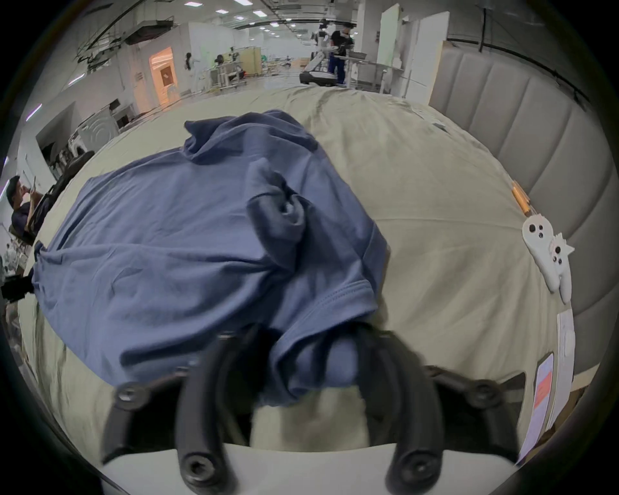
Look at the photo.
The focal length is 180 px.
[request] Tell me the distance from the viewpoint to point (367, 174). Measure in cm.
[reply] 19.3cm.
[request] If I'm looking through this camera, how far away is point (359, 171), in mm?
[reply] 195mm.
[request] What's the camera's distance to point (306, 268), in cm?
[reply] 12.4cm.
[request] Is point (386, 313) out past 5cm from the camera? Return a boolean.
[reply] True
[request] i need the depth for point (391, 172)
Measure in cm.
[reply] 20.0cm.
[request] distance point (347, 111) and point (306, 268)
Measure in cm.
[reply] 39.2cm.
